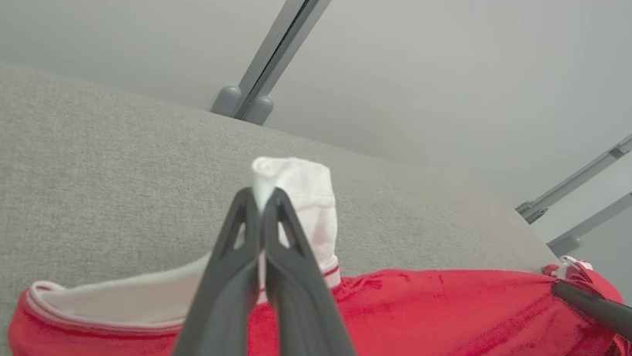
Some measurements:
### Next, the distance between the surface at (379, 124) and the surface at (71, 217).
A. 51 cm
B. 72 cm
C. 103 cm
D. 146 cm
B.

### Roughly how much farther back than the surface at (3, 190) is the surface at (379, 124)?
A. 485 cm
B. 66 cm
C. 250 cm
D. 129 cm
B.

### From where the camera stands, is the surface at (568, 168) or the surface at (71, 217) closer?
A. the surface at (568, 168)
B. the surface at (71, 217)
B.

